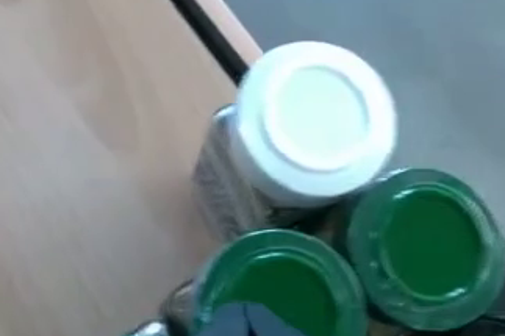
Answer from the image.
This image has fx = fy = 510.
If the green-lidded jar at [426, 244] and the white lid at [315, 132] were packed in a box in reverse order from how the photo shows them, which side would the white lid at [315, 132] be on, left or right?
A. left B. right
B
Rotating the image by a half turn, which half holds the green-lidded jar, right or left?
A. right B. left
B
